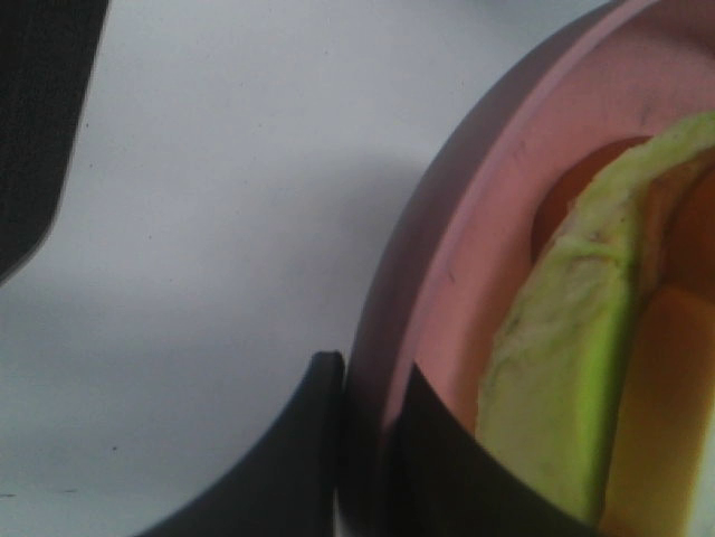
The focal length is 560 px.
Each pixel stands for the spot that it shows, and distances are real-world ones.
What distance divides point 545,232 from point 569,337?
25 mm

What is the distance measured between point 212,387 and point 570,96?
214mm

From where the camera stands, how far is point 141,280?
249 millimetres

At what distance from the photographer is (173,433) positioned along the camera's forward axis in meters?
0.268

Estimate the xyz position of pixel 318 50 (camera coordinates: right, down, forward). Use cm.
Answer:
(-1.8, -9.5, 27.0)

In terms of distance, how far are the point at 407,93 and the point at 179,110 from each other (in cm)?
11.9

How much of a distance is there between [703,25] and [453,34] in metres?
0.186

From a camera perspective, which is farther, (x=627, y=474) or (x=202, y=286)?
(x=202, y=286)

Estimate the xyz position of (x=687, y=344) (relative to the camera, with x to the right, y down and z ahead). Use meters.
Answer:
(0.067, 0.019, 0.114)

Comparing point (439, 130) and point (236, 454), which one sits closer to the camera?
point (236, 454)

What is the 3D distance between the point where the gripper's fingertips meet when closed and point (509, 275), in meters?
0.046

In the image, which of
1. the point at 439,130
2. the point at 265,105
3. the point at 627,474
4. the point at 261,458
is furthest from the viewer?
the point at 439,130

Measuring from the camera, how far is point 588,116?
0.133 metres

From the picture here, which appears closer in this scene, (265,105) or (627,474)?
(627,474)

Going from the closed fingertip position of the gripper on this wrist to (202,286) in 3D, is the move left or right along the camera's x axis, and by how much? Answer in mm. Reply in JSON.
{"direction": "left", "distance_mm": 73}

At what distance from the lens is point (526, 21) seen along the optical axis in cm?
33.0

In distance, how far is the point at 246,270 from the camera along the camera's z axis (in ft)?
0.891

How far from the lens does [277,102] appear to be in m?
0.265

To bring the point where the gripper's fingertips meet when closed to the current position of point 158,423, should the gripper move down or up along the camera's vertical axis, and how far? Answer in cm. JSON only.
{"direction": "down", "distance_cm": 5.1}

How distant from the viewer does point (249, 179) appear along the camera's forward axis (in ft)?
0.868

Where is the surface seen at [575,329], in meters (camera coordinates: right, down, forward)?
(0.049, 0.018, 0.126)

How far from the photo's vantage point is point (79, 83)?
225mm

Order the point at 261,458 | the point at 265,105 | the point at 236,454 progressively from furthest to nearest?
the point at 236,454, the point at 265,105, the point at 261,458

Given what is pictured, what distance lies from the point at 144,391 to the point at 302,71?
16.6cm

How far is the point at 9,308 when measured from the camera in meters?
0.227

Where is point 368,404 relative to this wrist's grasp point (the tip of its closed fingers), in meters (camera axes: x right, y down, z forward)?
(0.002, -0.006, -0.029)

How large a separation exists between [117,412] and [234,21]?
182 millimetres
